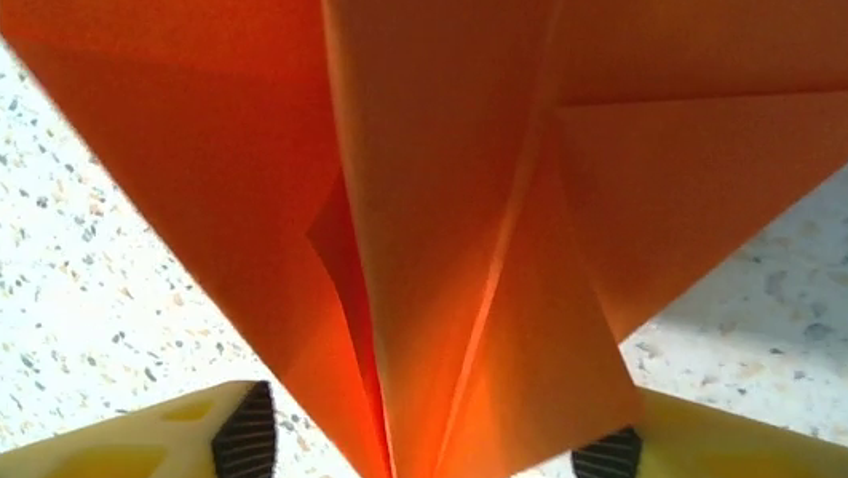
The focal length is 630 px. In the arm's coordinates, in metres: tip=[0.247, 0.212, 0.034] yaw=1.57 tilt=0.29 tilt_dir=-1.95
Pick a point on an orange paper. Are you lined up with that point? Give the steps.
Orange paper: at (669, 56)
Going straight down, the gripper lands at: (424, 410)
Offset right in the picture ≈ 0.030 m
Offset up in the picture ≈ 0.050 m
Picture right, in the arm's axes = (cos(yaw), sin(yaw)) = (cos(1.57), sin(1.57)) = (0.001, 1.000)
Picture up, in the arm's axes = (-sin(yaw), cos(yaw)) = (-1.000, 0.001)
Move = offset right × picture right + offset up × picture up = 0.030 × (0.001, 1.000) + 0.050 × (-1.000, 0.001) = (-0.050, 0.030) m
Goal = tip + move = (0.247, 0.212) + (-0.050, 0.030) = (0.197, 0.242) m
Length of the move = √((-0.050)² + 0.030²) = 0.058 m
Lined up (within 0.02 m)? 0.058 ≥ 0.02, so no
